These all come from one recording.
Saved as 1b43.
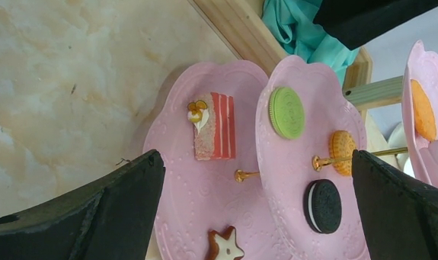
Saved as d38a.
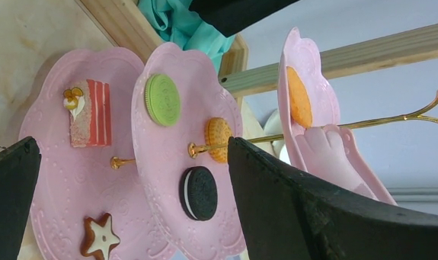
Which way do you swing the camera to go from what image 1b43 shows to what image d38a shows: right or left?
right
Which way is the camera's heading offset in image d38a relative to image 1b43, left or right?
right
